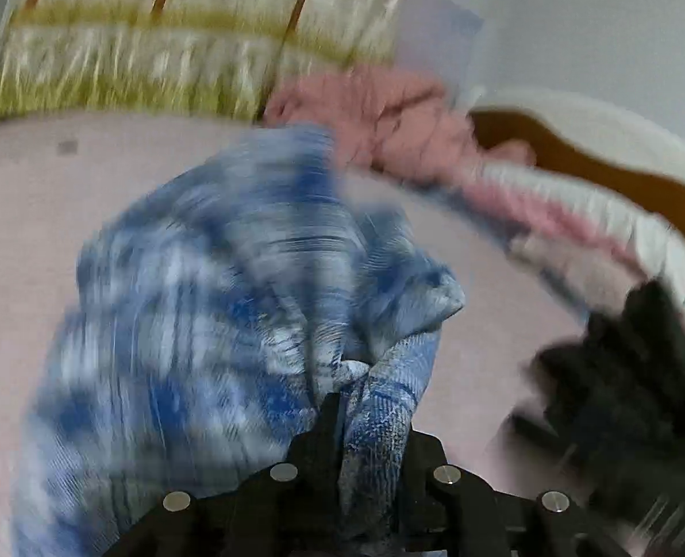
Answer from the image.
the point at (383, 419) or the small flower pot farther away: not visible
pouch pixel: not in view
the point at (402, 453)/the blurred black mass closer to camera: the point at (402, 453)
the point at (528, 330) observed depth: 43cm
